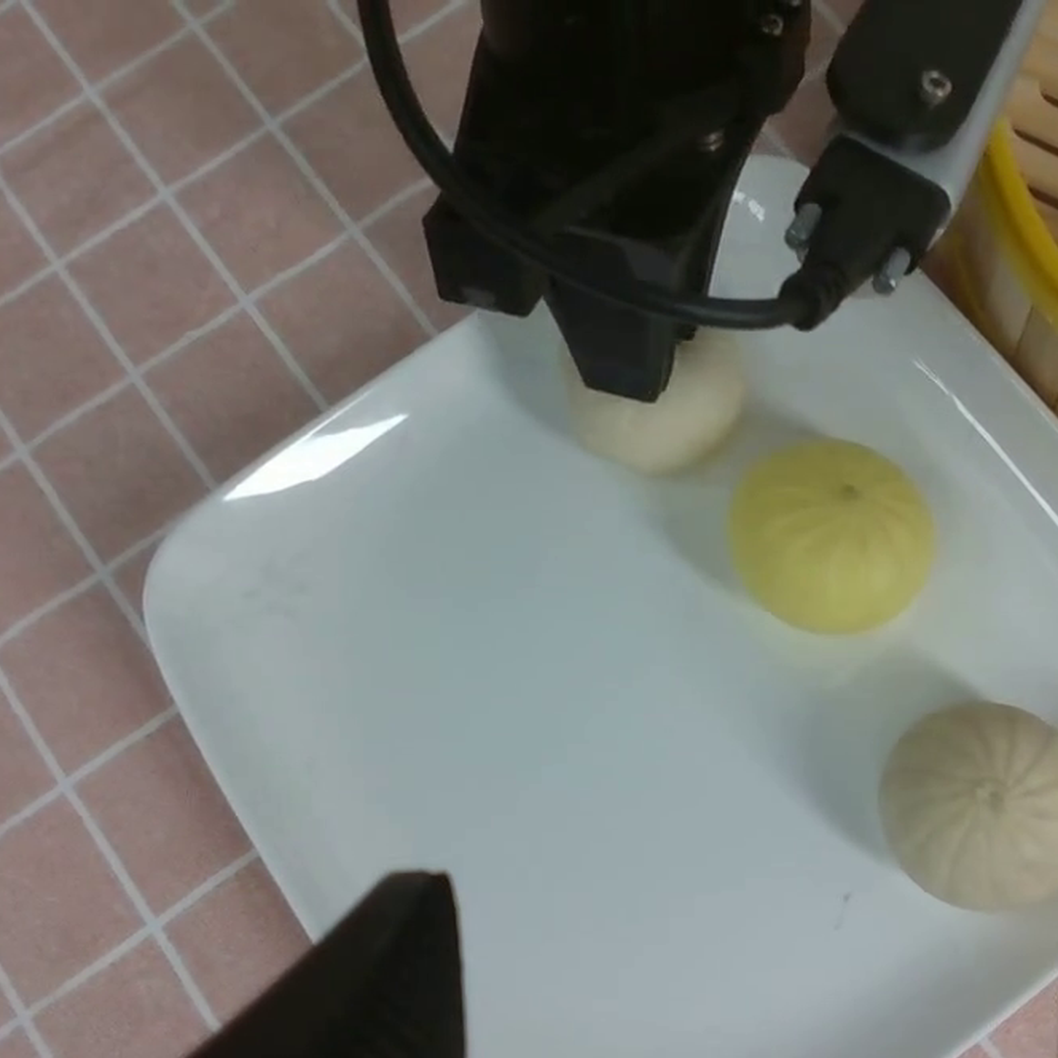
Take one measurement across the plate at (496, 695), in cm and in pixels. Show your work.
Physical size: about 24.9 cm
Edges: (440, 338), (967, 1046)
Size in the image = sqrt((967 - 440)^2 + (1046 - 338)^2) = 883 px
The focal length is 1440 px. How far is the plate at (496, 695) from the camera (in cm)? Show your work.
Depth = focal length * physical size / size in the image = 1440 * 24.9 / 883 = 40.6 cm
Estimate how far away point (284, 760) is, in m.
0.410
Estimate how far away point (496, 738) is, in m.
0.409
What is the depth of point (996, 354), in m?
0.416
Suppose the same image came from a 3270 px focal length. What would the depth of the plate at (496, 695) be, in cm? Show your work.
Depth = focal length * physical size / size in the image = 3270 * 24.9 / 883 = 92.2 cm
